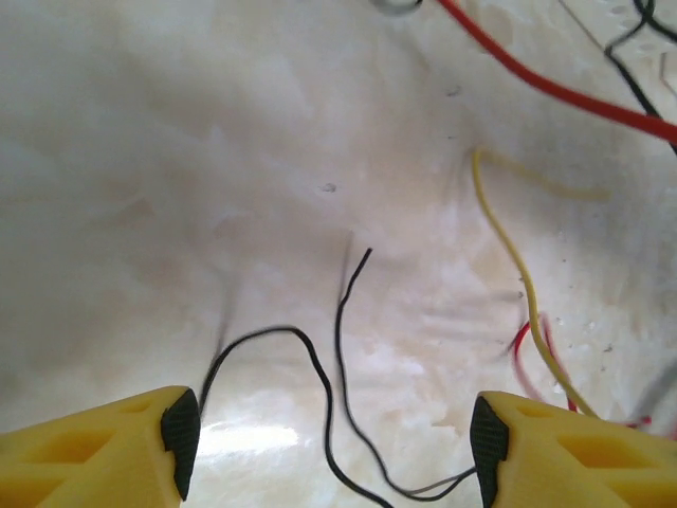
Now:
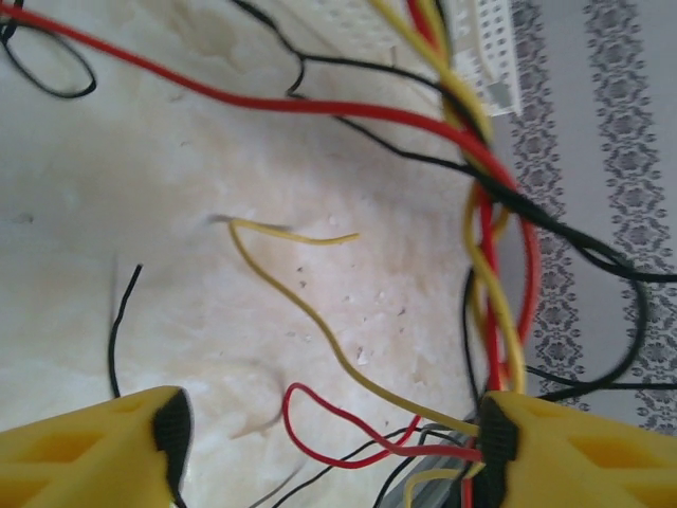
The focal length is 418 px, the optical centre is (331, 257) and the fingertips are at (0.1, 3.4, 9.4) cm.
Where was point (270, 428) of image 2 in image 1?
[464, 427]
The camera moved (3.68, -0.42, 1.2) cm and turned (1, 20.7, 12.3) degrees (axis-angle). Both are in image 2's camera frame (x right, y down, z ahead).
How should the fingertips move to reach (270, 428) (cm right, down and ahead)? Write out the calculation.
In image 1: (464, 427)
Lens distortion: small
Without the rotation = (464, 427) rotated by (-1, -20.7, -12.3) degrees = (342, 410)
Parallax in x = 342 - 270 = 72 px
Pixels from centre = 342 - 331 = 11 px
Depth = (focal length × move right - pixels from centre × move ahead) / parallax = (418 × 3.68 - 11 × 1.2) / 72 = (1538.24 - 13.2) / 72 = 1525.04 / 72 = 21.2 cm
Right of the camera = (x - centre x) × depth / focal length = (270 - 331) × 21.2 / 418 = -3.1 cm
Down from the camera = (y - centre y) × depth / focal length = (428 - 257) × 21.2 / 418 = 8.7 cm
From the fingertips = (right, down, depth) - fingertips = (-3.1, 8.7, 21.2) - (0.1, 3.4, 9.4) = (-3.2, 5.3, 11.8) cm
Is that point where the fingertips would close? no
